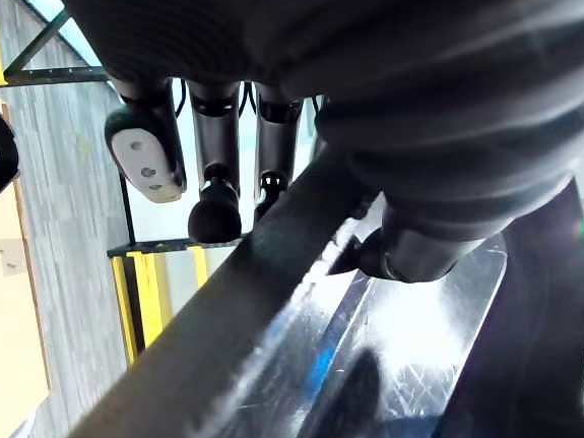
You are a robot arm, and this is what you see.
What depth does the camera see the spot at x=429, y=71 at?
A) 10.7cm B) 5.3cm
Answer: B
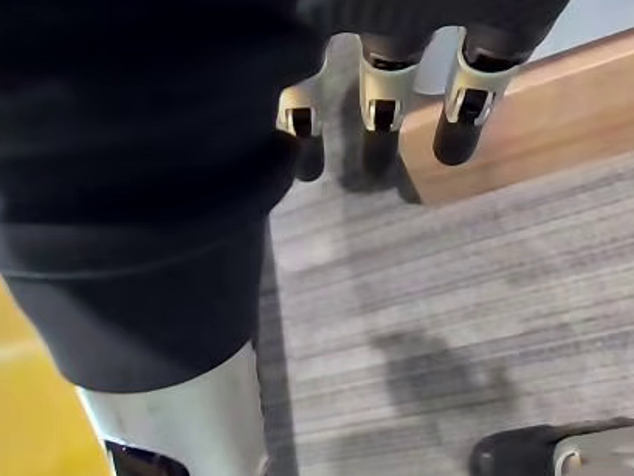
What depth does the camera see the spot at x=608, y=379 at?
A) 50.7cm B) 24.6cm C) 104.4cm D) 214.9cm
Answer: A
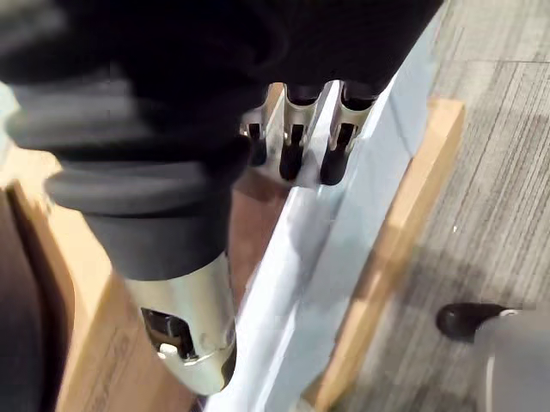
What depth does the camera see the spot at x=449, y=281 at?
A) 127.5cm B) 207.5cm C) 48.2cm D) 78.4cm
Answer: C
